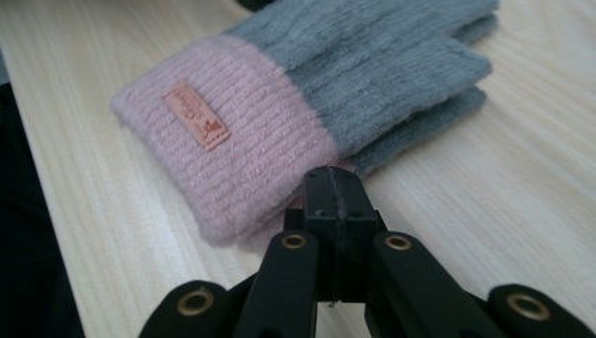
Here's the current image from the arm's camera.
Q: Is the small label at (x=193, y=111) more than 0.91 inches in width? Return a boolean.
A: false
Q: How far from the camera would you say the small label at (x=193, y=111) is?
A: 4.4 inches
